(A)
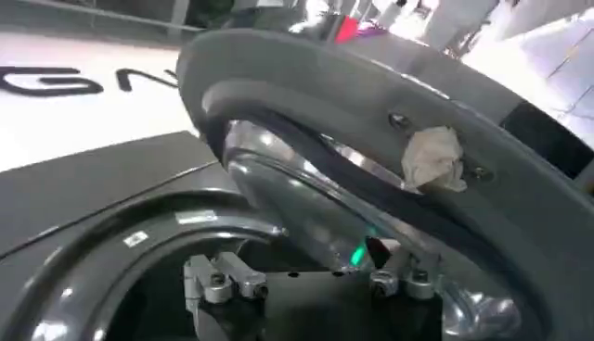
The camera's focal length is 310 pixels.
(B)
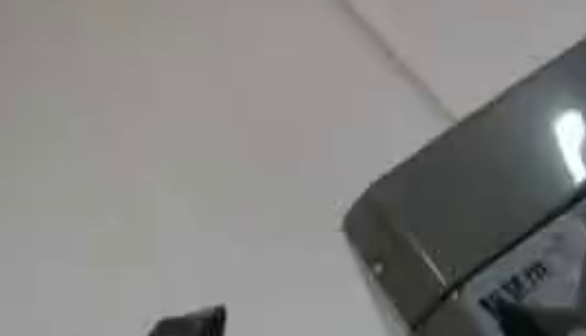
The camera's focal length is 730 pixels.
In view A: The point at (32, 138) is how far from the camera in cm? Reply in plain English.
Measured from the camera, the point at (32, 138) is 155 centimetres away.
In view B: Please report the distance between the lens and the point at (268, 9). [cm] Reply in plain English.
The depth of the point at (268, 9) is 196 centimetres.
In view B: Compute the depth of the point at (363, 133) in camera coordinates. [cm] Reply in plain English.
From where the picture was taken, the point at (363, 133) is about 165 centimetres away.
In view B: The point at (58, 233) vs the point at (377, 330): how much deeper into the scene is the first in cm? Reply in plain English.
The depth gap between the point at (377, 330) and the farther point at (58, 233) is 34 centimetres.
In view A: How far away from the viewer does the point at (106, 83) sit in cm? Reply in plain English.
The camera depth at the point at (106, 83) is 235 centimetres.
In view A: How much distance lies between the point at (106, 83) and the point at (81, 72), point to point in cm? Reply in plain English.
Between the point at (106, 83) and the point at (81, 72), the distance is 20 centimetres.
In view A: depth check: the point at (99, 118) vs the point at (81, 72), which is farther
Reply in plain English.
Depth comparison of the point at (99, 118) and the point at (81, 72): the farther is the point at (81, 72).
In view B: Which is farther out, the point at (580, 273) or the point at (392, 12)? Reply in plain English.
Of the point at (580, 273) and the point at (392, 12), the more remote from the camera is the point at (392, 12).
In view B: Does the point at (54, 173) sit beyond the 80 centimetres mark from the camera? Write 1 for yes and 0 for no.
1
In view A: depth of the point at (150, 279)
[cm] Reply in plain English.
The estimated depth of the point at (150, 279) from the camera is 42 centimetres.
